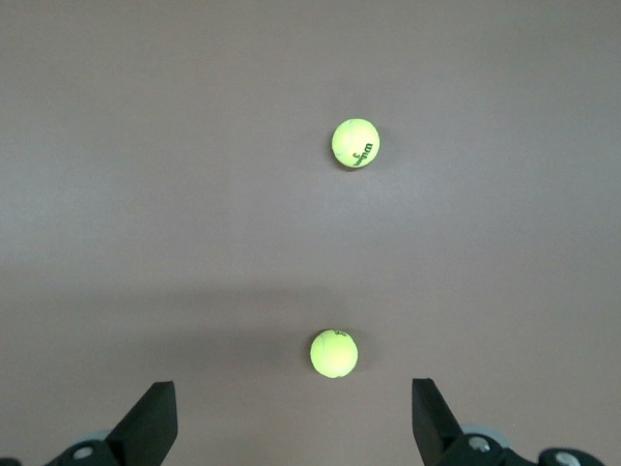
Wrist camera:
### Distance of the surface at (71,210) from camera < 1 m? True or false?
True

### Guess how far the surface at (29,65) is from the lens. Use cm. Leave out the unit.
60.8

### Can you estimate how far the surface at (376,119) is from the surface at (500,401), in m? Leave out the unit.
0.474

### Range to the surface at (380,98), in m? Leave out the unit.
0.600

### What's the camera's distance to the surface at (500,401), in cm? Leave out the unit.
60.6

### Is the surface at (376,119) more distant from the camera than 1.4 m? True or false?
False

